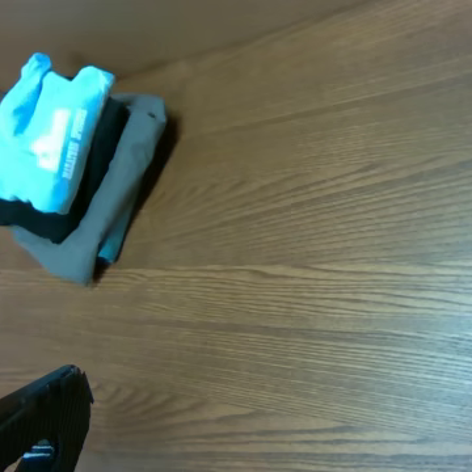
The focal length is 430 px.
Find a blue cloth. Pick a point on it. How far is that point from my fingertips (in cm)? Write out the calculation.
Where the fingertips would meet: pixel (286, 390), depth ~ 9.5 cm
Blue cloth: pixel (30, 171), depth ~ 58.8 cm
Forward = object depth - fingertip depth = 58.8 - 9.5 = 49.3 cm
Right of the fingertips ~ -35.7 cm
Down from the fingertips ~ -12.3 cm
Total distance = sqrt(forward**2 + right**2 + down**2) = sqrt(49.3**2 + (-35.7)**2 + (-12.3)**2) = 62.1 cm
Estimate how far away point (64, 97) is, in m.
0.596
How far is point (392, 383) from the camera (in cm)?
40.7
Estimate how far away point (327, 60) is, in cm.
58.1
